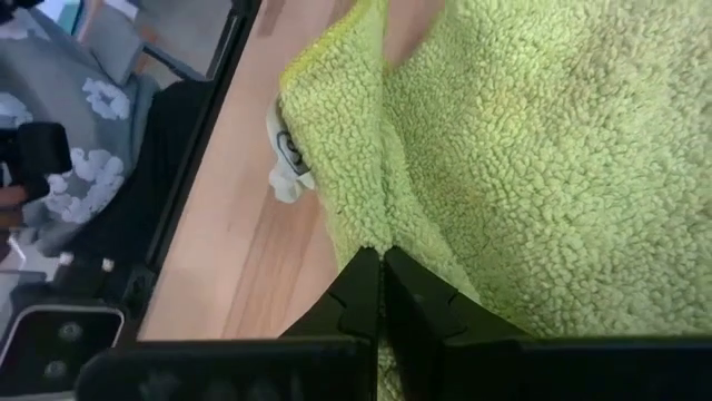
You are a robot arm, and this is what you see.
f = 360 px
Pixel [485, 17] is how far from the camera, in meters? I'd estimate 0.111 m.
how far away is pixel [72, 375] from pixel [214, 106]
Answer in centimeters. They're about 15.8 cm apart.
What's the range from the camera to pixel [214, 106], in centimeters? It's roughly 19.2 cm from the lens.
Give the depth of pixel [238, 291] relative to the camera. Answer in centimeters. It's 15.2 cm away.
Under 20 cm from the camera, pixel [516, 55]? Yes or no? yes
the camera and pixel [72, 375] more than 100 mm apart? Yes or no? yes
